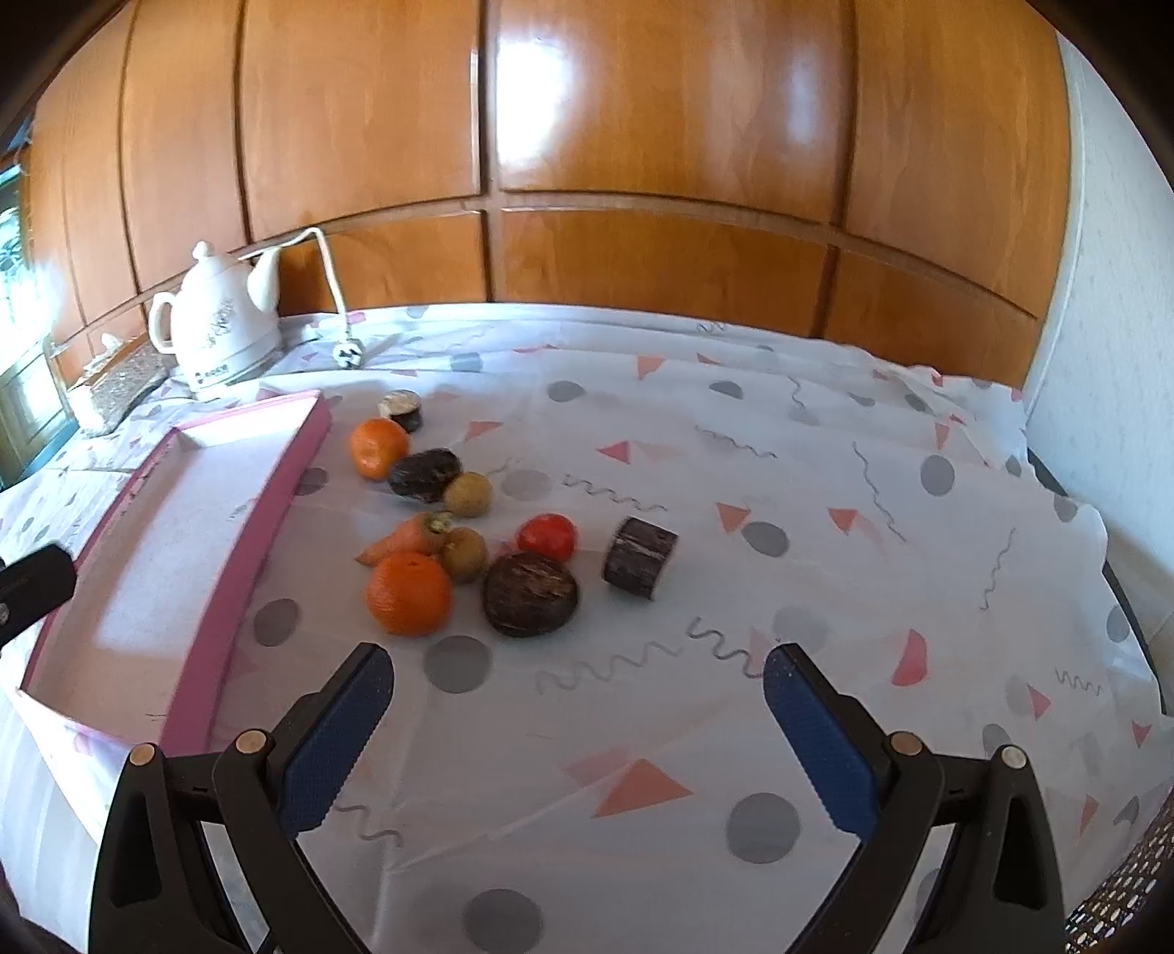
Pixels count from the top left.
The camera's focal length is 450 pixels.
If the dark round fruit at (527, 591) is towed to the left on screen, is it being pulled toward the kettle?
yes
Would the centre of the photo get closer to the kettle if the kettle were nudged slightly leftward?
no
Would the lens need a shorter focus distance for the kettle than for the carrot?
no
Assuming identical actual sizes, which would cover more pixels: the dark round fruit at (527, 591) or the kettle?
the dark round fruit
